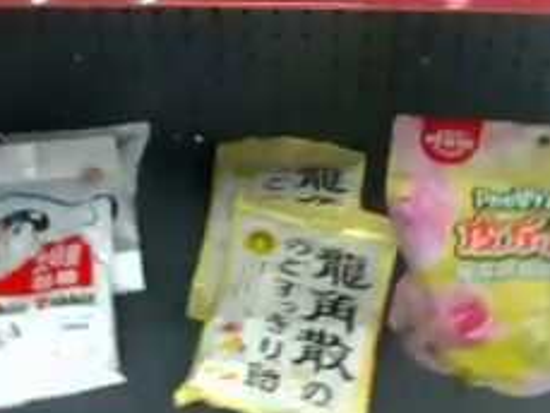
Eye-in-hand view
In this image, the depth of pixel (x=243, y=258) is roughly 63.5cm.
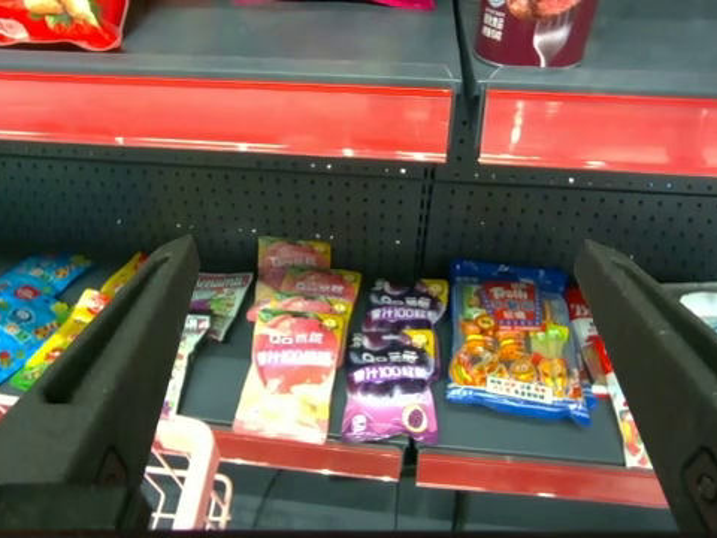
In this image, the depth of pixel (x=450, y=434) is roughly 55.4cm.
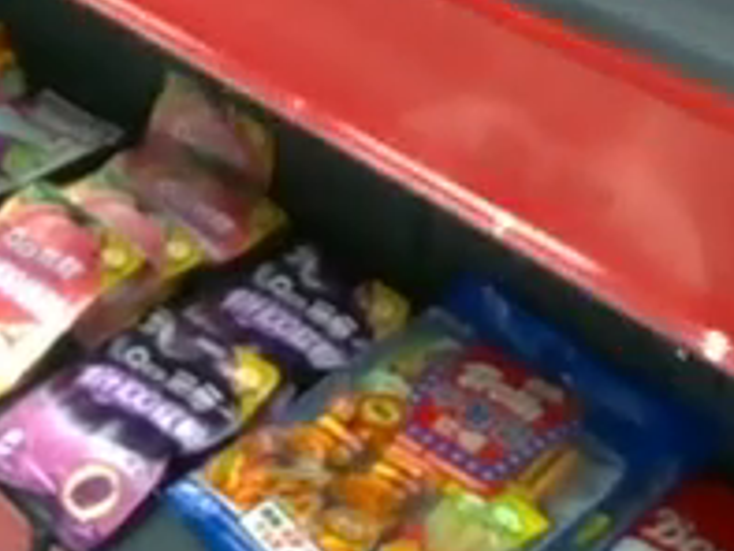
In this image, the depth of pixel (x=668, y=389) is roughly 69.1cm.
